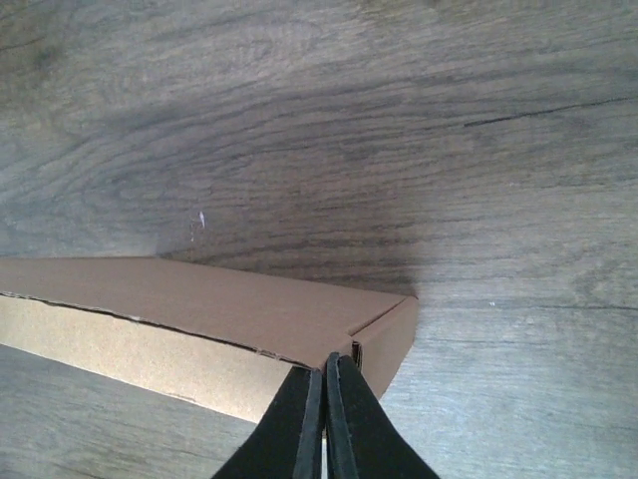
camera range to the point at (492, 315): 22 cm
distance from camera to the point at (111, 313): 12 cm
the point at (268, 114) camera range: 27 cm
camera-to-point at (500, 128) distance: 21 cm
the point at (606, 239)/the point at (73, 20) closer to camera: the point at (606, 239)
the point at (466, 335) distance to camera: 22 cm
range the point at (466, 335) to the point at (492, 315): 2 cm
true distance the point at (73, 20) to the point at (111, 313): 34 cm
